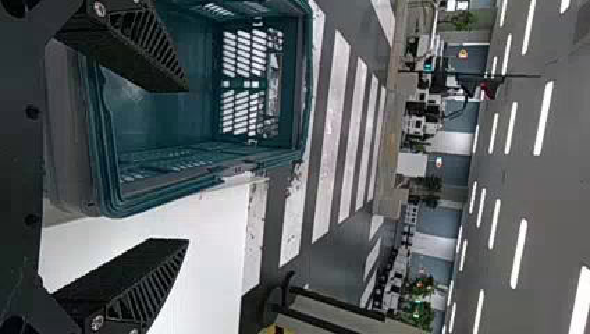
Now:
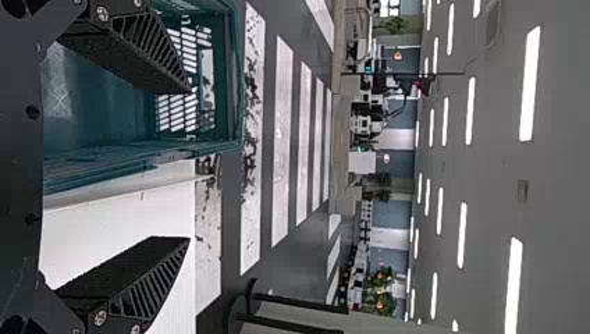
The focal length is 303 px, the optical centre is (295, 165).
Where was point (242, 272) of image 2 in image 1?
[281, 264]
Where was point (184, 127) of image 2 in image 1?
[247, 131]
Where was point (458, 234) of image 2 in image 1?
[513, 252]
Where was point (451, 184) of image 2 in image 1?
[510, 196]
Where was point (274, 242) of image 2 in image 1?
[315, 238]
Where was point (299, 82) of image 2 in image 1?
[354, 78]
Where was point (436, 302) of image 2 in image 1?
[480, 321]
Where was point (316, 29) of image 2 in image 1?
[376, 24]
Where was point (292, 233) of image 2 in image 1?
[333, 230]
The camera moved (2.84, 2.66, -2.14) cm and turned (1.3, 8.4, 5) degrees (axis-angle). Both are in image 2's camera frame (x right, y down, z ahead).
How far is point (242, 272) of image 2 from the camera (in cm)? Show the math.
Same point in image 1: (281, 264)
Lens distortion: small
Corrected for the turn = (281, 264) rotated by (-1.3, -8.4, -5) degrees = (245, 276)
Shift in y = 276 − 272 = 4 px, too small to triangulate
Depth by eye ≈ 259.1 cm
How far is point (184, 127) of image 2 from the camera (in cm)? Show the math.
Same point in image 1: (247, 131)
Lens distortion: small
Corrected for the turn = (247, 131) rotated by (-1.3, -8.4, -5) degrees = (198, 143)
Shift in y = 143 − 127 = 16 px
Pixels from centre = 143 − 165 = -22 px
Depth = (focal length × move down − pixels from centre × move ahead) ÷ shift = (303 × 2.66 − (-22) × (-2.14)) ÷ 16 = (805.98 − 47.08) ÷ 16 = 758.9 ÷ 16 = 47.4 cm
